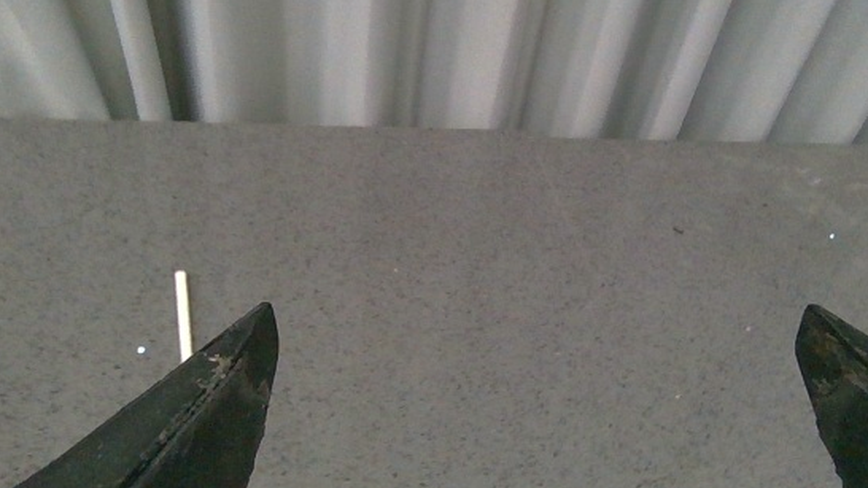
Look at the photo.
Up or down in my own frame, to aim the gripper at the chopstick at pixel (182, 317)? down
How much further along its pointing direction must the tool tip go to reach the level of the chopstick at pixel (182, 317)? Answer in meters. around 0.243 m
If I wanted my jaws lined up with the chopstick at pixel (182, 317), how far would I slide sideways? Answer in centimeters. left 20.3 cm
